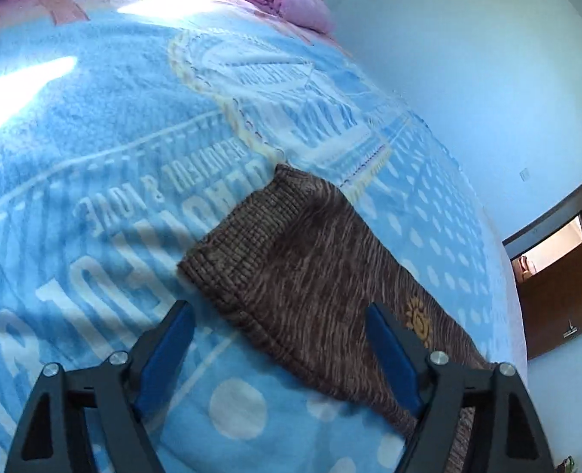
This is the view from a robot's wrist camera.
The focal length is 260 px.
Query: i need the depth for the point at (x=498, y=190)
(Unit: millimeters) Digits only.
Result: 1667
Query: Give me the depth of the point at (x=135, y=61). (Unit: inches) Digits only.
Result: 6.1
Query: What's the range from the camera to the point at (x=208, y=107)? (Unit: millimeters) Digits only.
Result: 179
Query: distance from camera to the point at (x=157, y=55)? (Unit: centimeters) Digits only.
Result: 17.5
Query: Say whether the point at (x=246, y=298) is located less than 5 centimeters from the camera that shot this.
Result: no
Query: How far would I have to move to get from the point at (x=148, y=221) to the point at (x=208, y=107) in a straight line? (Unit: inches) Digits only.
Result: 4.5
